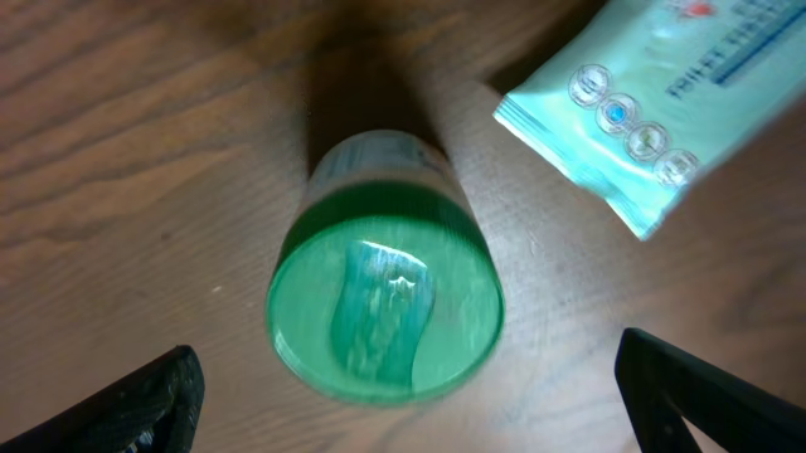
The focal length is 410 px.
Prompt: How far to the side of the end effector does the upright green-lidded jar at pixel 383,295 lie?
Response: left by 0.004m

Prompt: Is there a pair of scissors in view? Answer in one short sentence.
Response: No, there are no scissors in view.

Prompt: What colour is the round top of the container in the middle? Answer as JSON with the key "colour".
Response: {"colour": "green"}

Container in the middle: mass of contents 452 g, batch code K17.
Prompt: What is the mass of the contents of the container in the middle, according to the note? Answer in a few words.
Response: 452 g

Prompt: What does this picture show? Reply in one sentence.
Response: A container with a shiny green lid stands on a brown wood-grain surface near a pale turquoise packet, with black gripper fingers at the lower edges.

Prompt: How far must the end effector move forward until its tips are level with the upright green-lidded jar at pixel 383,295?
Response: 0.018m

